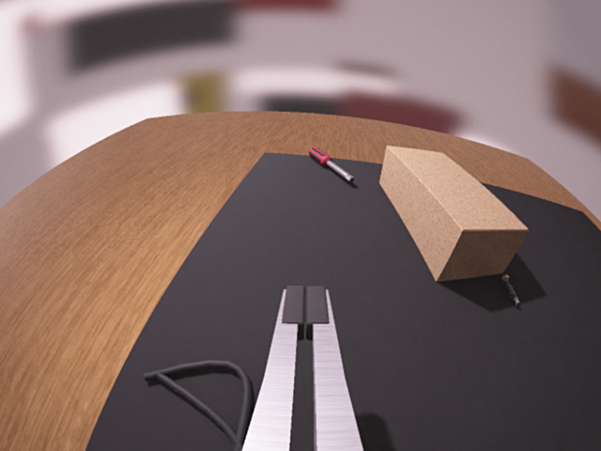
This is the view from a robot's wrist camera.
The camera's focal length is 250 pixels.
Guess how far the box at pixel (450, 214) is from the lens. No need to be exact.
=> 7 inches.
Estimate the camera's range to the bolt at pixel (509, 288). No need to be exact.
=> 7 inches.
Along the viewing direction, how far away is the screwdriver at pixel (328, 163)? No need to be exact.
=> 14 inches.
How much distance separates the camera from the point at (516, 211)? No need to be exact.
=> 12 inches.
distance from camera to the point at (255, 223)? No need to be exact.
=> 10 inches.
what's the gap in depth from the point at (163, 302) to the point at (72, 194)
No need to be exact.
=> 63 inches.
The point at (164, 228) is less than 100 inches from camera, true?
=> Yes.
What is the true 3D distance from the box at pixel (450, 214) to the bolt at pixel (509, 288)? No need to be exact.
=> 4 inches.
